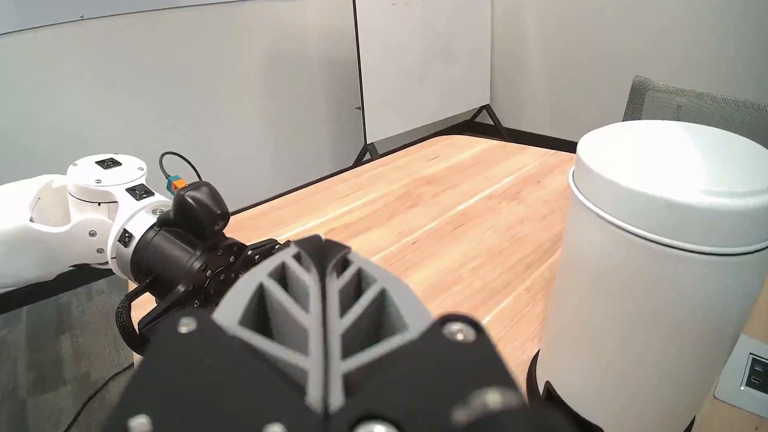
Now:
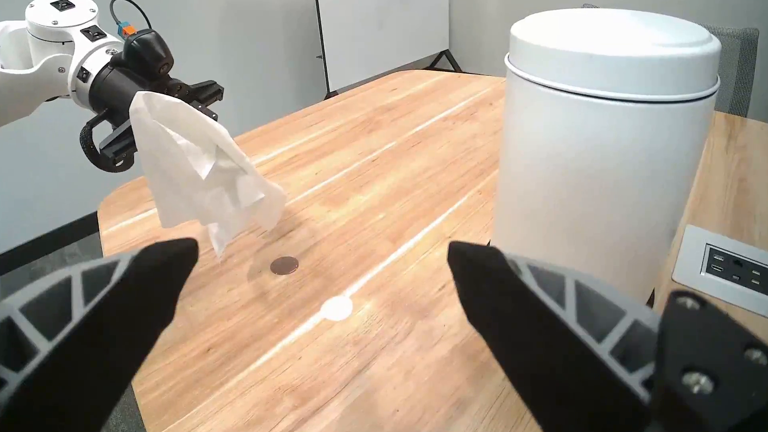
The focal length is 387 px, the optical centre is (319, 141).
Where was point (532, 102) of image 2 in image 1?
[596, 237]
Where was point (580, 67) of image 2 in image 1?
[651, 212]
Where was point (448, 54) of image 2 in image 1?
[488, 108]
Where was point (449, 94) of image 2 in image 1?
[494, 167]
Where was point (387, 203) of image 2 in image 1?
[426, 295]
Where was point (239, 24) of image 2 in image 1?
[281, 73]
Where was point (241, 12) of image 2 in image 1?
[284, 62]
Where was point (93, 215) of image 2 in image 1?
hidden
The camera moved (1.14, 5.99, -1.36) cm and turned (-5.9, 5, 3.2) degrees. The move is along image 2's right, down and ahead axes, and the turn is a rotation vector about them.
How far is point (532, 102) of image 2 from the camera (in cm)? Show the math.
Match in image 1: (596, 237)
Lens distortion: too large to triangulate
Depth by eye ~ 28.6 cm
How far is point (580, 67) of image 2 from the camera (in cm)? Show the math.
Match in image 1: (651, 212)
Lens distortion: too large to triangulate
Depth by eye ~ 24.4 cm
